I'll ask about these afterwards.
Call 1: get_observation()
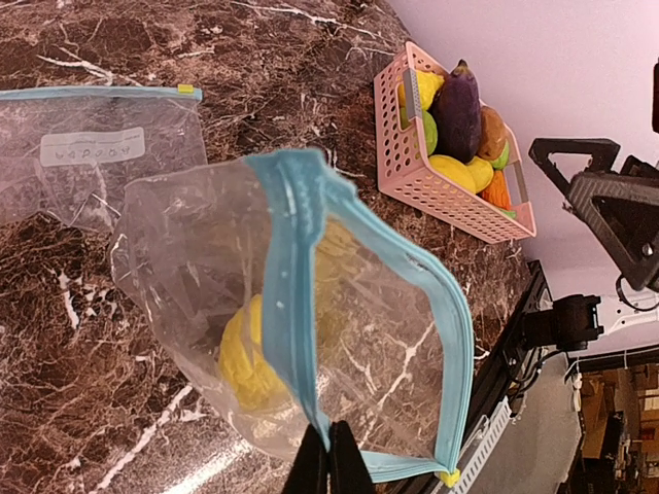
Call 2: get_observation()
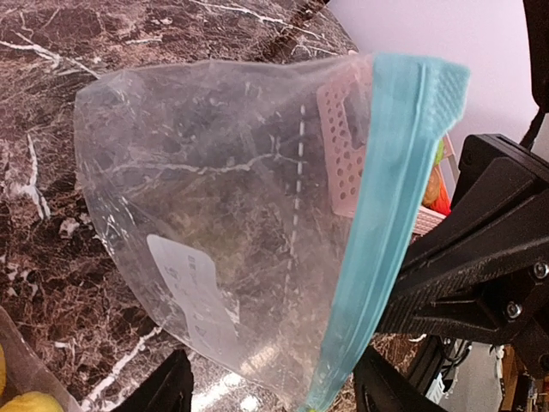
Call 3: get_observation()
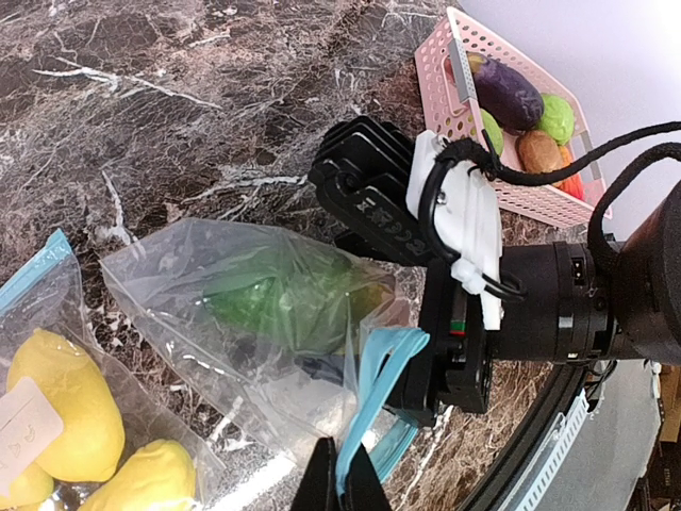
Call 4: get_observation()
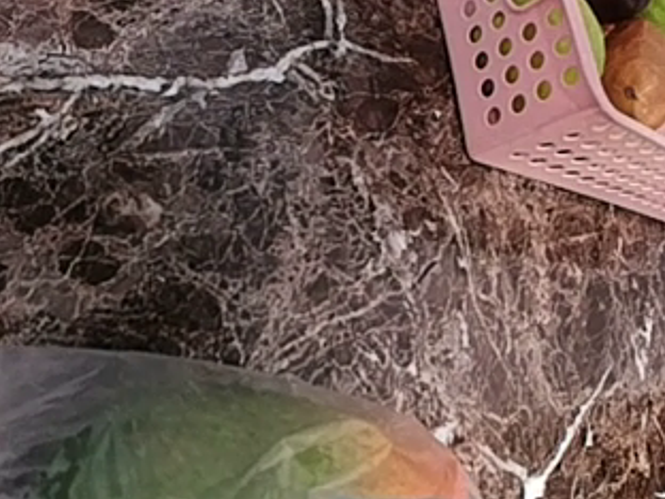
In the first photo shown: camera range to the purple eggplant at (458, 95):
16.3 inches.
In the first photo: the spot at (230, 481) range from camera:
9.0 inches.
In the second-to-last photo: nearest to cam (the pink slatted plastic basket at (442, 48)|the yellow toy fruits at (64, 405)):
The yellow toy fruits.
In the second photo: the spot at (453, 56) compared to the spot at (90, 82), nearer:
The spot at (90, 82).
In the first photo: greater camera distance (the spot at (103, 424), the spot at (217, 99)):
The spot at (217, 99).
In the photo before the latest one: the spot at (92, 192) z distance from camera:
8.4 inches.
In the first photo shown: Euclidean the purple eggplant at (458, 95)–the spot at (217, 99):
12.0 inches.
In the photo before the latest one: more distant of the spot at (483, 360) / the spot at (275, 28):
The spot at (275, 28).
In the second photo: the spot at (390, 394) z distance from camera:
2.4 inches.
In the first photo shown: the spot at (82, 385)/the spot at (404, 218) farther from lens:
The spot at (404, 218).
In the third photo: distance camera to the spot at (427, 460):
11.0 inches.
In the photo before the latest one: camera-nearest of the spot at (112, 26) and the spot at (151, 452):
The spot at (151, 452).
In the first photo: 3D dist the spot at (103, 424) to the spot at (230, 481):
4.2 inches.
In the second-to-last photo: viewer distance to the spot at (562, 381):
15.5 inches.
